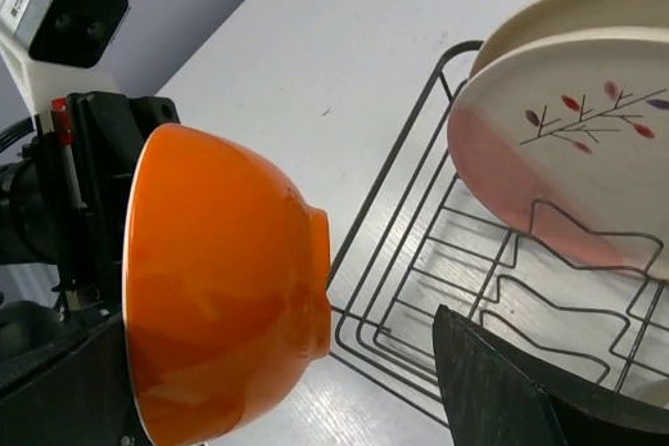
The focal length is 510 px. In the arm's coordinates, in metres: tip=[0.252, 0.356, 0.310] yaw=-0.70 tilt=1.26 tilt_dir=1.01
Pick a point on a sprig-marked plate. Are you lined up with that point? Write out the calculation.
Sprig-marked plate: pixel (581, 126)
Going straight down, the gripper lands at: (315, 335)
Offset right in the image ≈ 0.110 m
Offset up in the image ≈ 0.137 m
Image right, in the arm's axes = (cos(yaw), sin(yaw)) = (cos(-0.70), sin(-0.70)) = (0.765, -0.644)
Image up, in the arm's axes = (-sin(yaw), cos(yaw)) = (0.644, 0.765)
Move = offset right · image right + offset up · image up = 0.110 · (0.765, -0.644) + 0.137 · (0.644, 0.765) = (0.172, 0.034) m
Target = tip + move = (0.252, 0.356) + (0.172, 0.034) = (0.424, 0.390) m
Distance to move = √(0.172² + 0.034²) = 0.175 m
Lined up (within 0.02 m)? 0.175 ≥ 0.02, so no
